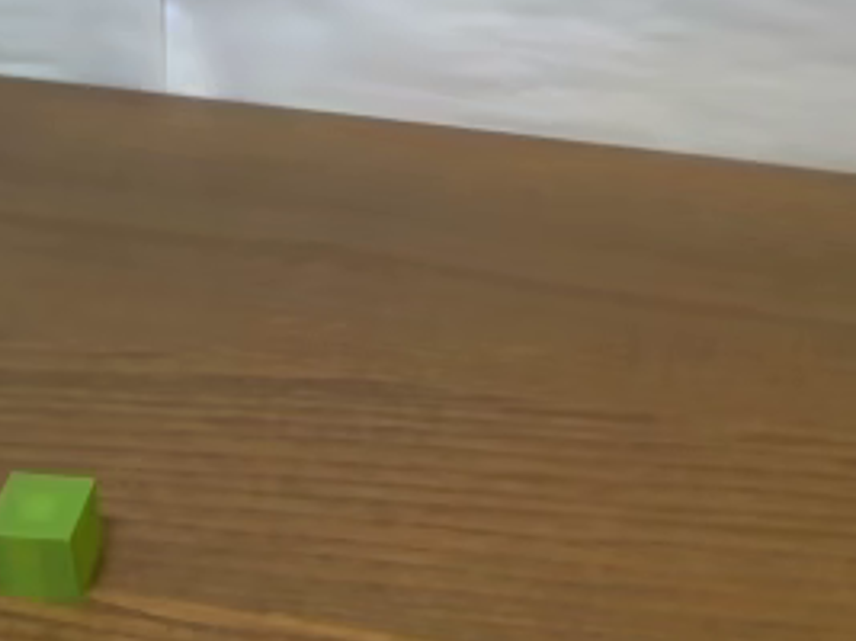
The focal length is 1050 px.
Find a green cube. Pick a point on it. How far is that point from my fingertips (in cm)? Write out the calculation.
Where the fingertips would meet: at (447, 635), depth ~ 9.9 cm
Green cube: at (40, 536), depth ~ 30.5 cm
Ahead = object depth - fingertip depth = 30.5 - 9.9 = 20.6 cm
Right of the fingertips ~ -11.8 cm
Down from the fingertips ~ 3.5 cm
Straight-line distance = sqrt(ahead**2 + right**2 + down**2) = sqrt(20.6**2 + (-11.8)**2 + 3.5**2) = 24.0 cm
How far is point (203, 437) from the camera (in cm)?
38.3
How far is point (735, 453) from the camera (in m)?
0.398
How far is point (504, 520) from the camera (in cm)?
35.8
